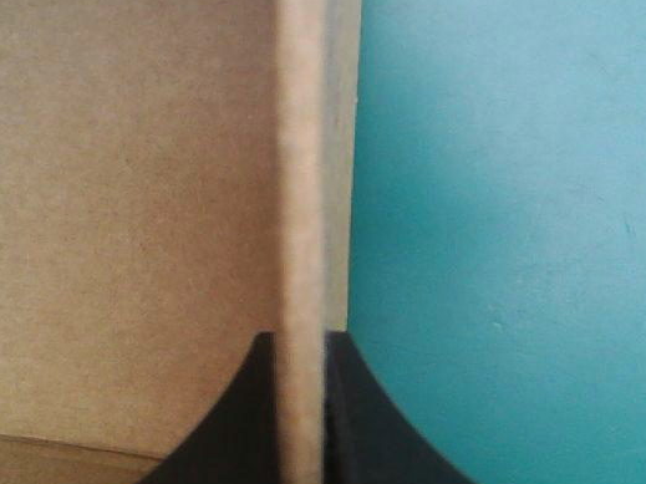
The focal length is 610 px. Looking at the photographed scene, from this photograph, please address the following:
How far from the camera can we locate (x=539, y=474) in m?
0.208

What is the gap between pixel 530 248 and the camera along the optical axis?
19.1 centimetres

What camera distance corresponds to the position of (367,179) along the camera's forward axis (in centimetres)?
19.2

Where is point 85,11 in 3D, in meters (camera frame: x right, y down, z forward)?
(-0.067, -0.065, 0.168)

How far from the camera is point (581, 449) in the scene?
20.4 centimetres

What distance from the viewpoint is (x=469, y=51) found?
18.0 centimetres

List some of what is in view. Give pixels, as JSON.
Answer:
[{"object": "wall", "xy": [305, 193]}]

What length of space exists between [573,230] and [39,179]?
0.525ft

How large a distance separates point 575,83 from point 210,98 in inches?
4.09

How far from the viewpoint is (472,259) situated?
0.194 m

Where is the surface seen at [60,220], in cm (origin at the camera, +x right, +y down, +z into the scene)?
(-7.9, -0.6, 18.2)

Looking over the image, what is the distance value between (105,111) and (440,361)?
0.424ft

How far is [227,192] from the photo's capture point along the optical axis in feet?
0.567

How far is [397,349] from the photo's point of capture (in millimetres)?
204
